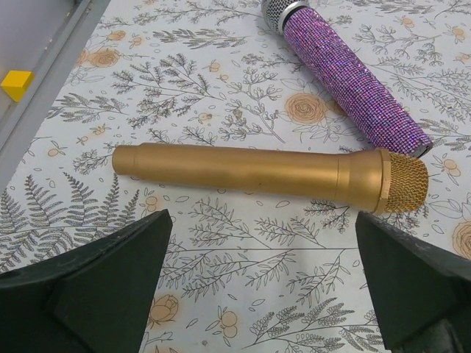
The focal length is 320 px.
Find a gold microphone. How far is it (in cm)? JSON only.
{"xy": [375, 179], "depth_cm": 21.3}
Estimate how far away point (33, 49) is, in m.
0.384
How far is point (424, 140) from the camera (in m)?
0.242
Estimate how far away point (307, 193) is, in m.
0.232
